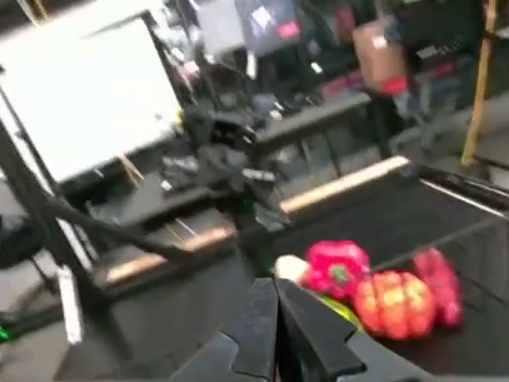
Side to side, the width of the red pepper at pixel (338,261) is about 2.7 in.
